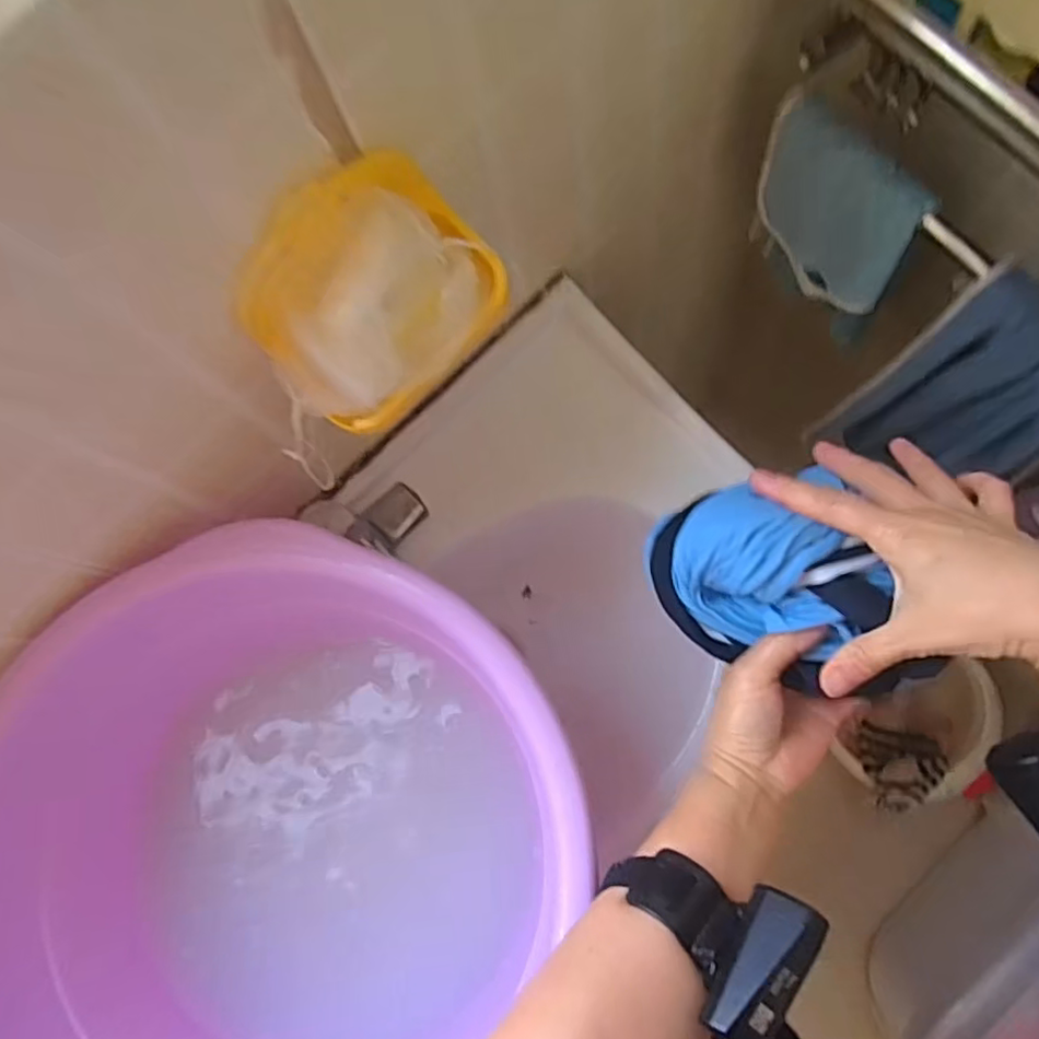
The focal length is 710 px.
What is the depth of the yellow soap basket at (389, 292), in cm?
40.1
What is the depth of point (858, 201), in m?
0.577
